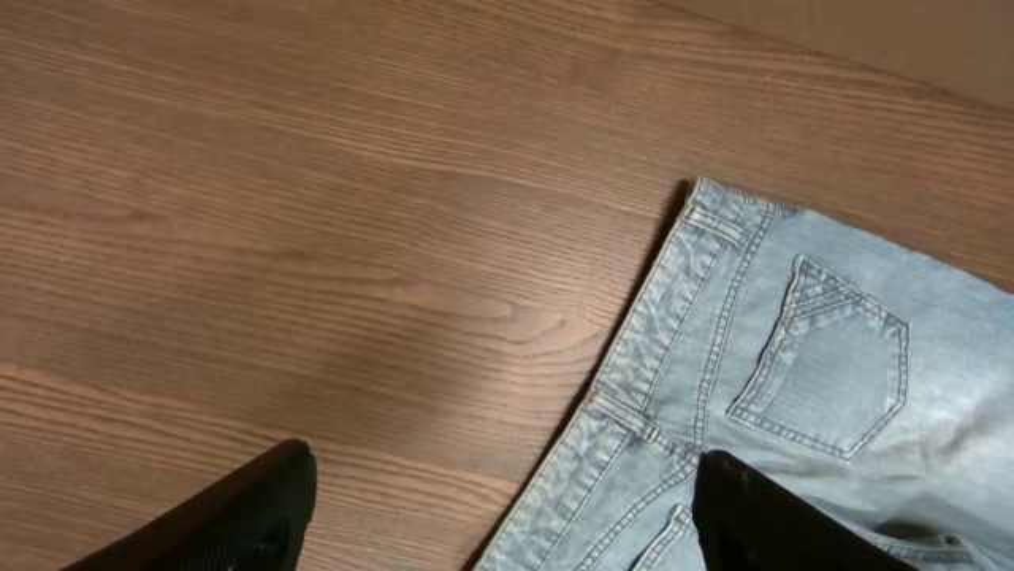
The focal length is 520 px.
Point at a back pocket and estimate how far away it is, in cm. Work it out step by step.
Location: (821, 397)
Opposite edges: (799, 443), (866, 295)
Span in pixels = √((866 - 799)² + (443 - 295)²) = 162 px
True span ≈ 12.7 cm
Depth = focal length × true span / span in pixels = 520 × 12.7 / 162 = 40.8 cm
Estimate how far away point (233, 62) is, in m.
0.365
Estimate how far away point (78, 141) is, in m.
0.351
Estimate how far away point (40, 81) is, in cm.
35.2
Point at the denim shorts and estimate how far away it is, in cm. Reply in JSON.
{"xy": [811, 354], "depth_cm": 39.3}
